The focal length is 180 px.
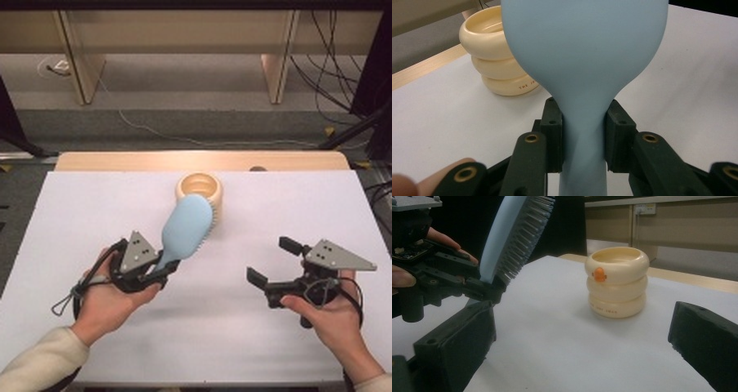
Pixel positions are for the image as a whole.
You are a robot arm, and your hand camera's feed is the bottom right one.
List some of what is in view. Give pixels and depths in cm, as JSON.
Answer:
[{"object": "cream ringed cup", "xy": [617, 282], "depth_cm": 26.8}]

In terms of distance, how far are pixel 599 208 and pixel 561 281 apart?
1.649 meters

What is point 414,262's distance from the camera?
188 millimetres

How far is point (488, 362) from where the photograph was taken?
26.5 cm

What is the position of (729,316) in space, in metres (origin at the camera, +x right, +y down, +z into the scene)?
(0.257, 0.035, 0.275)

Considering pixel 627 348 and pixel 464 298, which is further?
pixel 464 298

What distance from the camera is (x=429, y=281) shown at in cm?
17.4

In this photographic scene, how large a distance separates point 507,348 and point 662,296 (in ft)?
0.994

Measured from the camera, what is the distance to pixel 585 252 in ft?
5.125

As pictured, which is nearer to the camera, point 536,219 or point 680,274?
point 536,219

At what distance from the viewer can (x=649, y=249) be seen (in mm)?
1763

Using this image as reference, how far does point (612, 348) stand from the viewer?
0.255 meters

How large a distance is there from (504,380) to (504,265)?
0.154 metres

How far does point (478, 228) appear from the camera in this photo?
3.833 ft

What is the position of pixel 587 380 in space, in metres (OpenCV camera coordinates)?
(0.028, 0.106, 0.217)

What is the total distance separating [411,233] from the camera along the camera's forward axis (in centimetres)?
18.4

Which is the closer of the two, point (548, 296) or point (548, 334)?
point (548, 334)

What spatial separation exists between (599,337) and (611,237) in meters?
1.825
